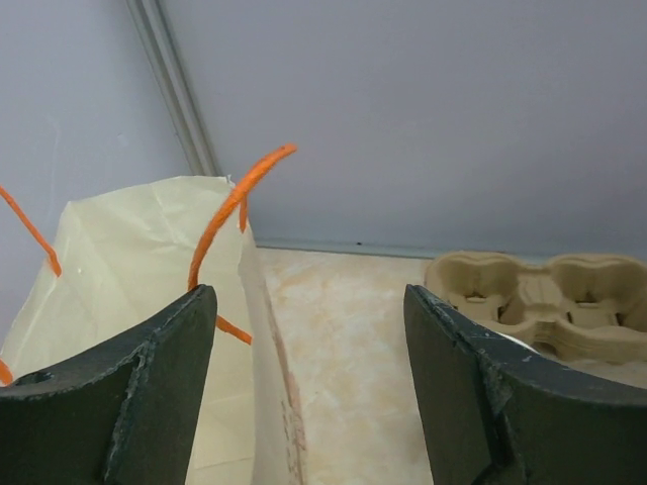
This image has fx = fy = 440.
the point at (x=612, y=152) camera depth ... 51.2cm
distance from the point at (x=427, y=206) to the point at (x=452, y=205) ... 3.4cm
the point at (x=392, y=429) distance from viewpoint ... 41.8cm
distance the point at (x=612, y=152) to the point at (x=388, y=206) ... 27.6cm
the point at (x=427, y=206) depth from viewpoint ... 62.4cm
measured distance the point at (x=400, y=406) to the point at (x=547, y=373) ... 38.2cm
